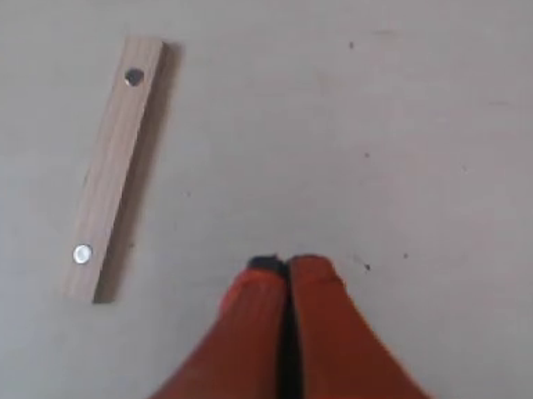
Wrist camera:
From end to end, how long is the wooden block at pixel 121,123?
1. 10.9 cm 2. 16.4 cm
1. 10.9 cm
